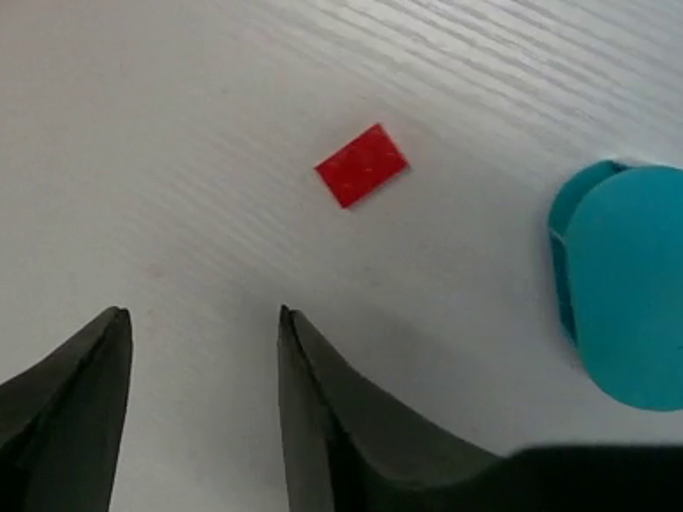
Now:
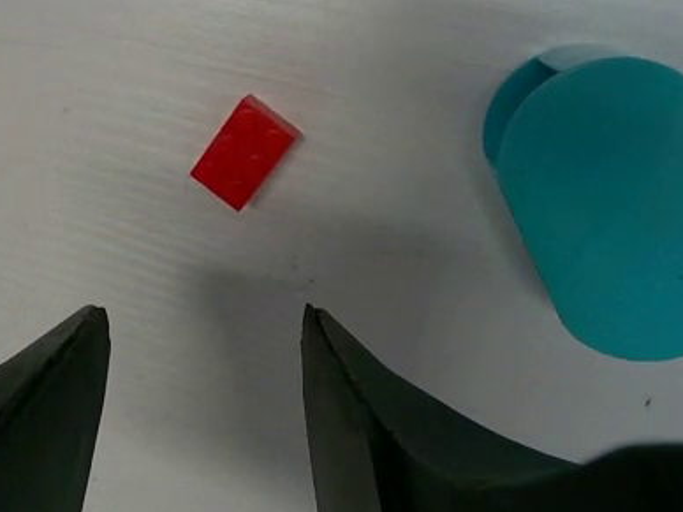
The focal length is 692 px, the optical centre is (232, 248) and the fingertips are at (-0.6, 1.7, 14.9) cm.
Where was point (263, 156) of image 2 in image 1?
[376, 171]
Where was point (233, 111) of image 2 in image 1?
[365, 130]
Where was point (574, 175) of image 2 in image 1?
[622, 248]
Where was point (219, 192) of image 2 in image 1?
[333, 189]
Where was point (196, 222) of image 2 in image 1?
[298, 211]
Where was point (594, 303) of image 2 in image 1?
[610, 354]
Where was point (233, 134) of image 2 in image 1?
[359, 147]
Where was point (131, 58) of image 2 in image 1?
[294, 67]
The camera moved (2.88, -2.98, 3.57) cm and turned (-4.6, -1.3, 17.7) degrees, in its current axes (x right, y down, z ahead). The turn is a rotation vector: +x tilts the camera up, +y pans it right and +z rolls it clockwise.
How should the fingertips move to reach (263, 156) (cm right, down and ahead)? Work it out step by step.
Same point in image 1: (376, 171)
Lens distortion: small
Corrected for the turn = (376, 171) rotated by (4.6, 1.3, -17.7) degrees = (355, 71)
Parallax in x = 355 - 263 = 92 px
Pixels from centre = 355 - 232 = 123 px
Depth = (focal length · move right - pixels from centre · move ahead) / parallax = (692 · 2.88 - 123 · 3.57) / 92 = (1992.96 - 439.11) / 92 = 1553.85 / 92 = 16.9 cm
Right of the camera = (x - centre x) · depth / focal length = (263 - 232) · 16.9 / 692 = 0.8 cm
Down from the camera = (y - centre y) · depth / focal length = (156 - 248) · 16.9 / 692 = -2.2 cm
Offset = (right, down, depth) - fingertips = (0.8, -2.2, 16.9) - (-0.6, 1.7, 14.9) = (1.4, -3.9, 2.0) cm
Between the fingers? no
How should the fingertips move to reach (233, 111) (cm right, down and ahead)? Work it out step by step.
Same point in image 1: (365, 130)
Lens distortion: small
Corrected for the turn = (365, 130) rotated by (4.6, 1.3, -17.7) degrees = (332, 34)
Parallax in x = 332 - 233 = 99 px
Pixels from centre = 332 - 232 = 100 px
Depth = (focal length · move right - pixels from centre · move ahead) / parallax = (692 · 2.88 - 100 · 3.57) / 99 = (1992.96 - 357) / 99 = 1635.96 / 99 = 16.5 cm
Right of the camera = (x - centre x) · depth / focal length = (233 - 232) · 16.5 / 692 = 0.0 cm
Down from the camera = (y - centre y) · depth / focal length = (111 - 248) · 16.5 / 692 = -3.3 cm
Offset = (right, down, depth) - fingertips = (0.0, -3.3, 16.5) - (-0.6, 1.7, 14.9) = (0.6, -5.0, 1.6) cm
Between the fingers? no
